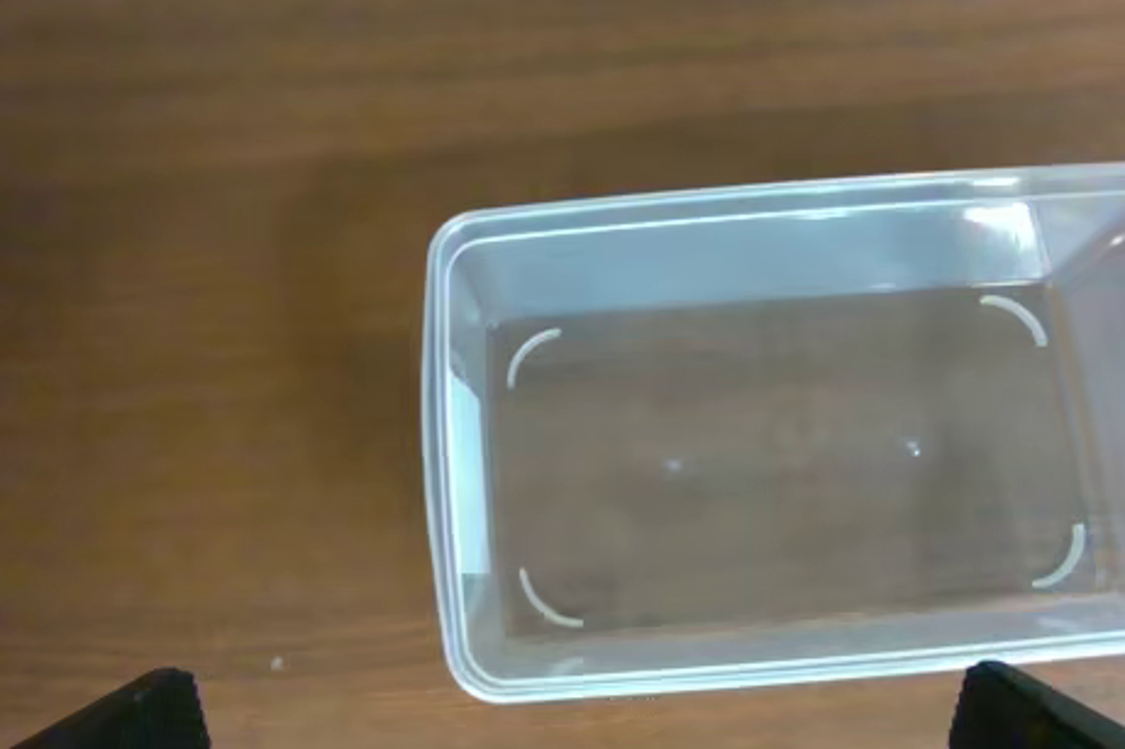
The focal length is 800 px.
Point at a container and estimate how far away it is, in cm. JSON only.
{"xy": [862, 428], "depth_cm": 39.2}
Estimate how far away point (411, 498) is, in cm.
38.7
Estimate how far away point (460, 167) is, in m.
0.42
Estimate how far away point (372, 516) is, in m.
0.39
